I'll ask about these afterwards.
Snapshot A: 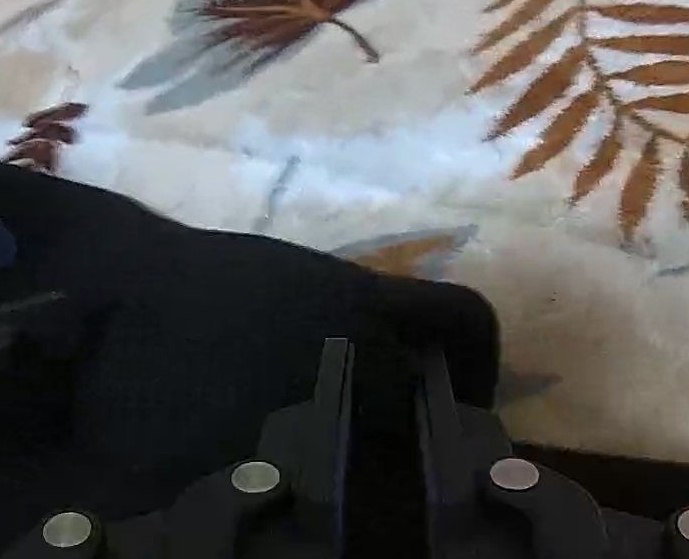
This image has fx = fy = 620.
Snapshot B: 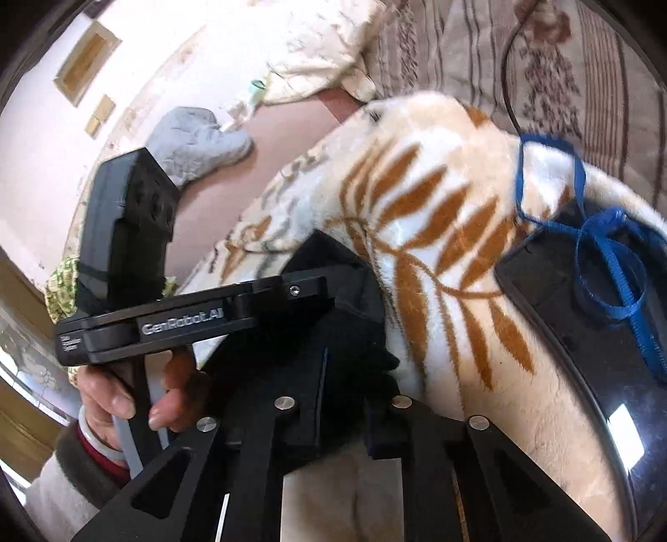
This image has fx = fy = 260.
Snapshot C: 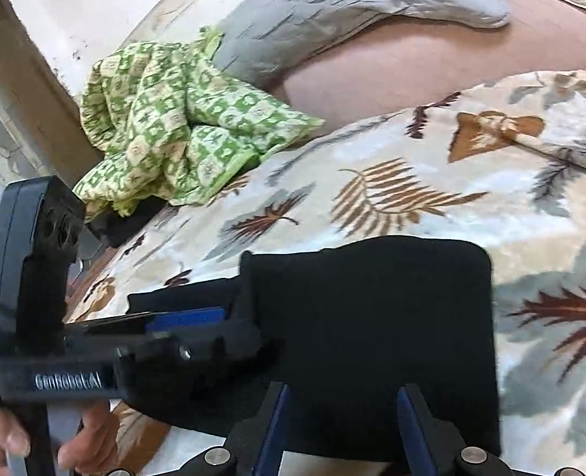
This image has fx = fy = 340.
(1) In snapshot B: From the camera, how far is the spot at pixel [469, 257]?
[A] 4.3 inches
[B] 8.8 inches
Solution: A
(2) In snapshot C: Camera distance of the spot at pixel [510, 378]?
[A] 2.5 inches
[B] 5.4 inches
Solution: B
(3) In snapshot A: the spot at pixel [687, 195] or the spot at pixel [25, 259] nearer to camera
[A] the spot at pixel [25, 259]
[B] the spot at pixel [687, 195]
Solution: B
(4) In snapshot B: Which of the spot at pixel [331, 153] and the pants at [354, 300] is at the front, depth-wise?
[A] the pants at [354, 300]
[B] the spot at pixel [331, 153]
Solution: A
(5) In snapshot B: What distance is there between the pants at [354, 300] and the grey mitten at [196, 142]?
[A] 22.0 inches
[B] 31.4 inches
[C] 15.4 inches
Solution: A
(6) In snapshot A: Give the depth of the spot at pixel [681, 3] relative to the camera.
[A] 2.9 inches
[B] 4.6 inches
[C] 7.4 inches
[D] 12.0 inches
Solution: C
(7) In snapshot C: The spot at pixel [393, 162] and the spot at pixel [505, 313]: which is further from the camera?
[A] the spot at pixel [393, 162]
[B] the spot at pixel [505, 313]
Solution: A
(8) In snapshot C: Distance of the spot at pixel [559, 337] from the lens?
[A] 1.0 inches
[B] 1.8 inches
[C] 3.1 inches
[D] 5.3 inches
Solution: D
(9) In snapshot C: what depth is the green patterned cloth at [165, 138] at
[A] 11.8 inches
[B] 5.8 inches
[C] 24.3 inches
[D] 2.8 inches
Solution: C
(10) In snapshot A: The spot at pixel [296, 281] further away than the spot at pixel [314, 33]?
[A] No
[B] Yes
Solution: A
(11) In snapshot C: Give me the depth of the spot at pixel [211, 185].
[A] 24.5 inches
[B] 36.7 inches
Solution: A
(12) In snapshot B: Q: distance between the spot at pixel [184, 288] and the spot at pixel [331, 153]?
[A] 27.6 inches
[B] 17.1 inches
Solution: B
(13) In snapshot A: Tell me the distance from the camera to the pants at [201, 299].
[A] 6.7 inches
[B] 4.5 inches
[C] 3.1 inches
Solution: A
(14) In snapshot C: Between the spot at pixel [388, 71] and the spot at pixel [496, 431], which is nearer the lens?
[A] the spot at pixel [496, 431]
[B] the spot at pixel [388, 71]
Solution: A
